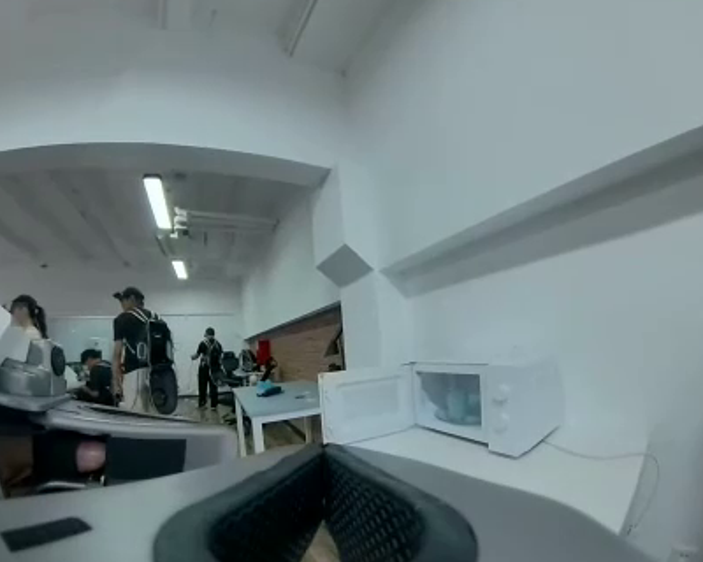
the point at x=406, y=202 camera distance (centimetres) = 121
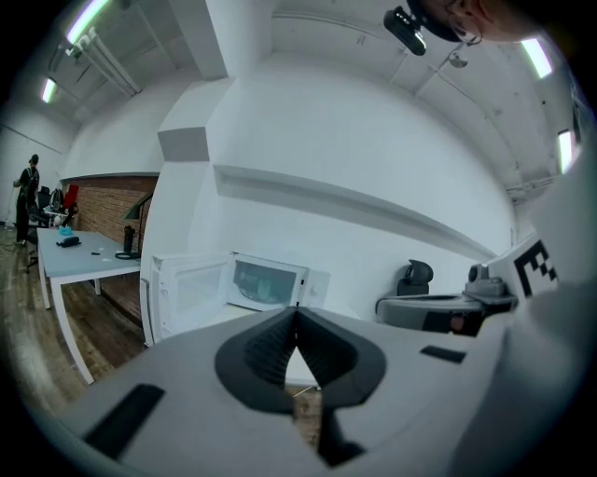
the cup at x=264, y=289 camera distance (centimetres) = 63
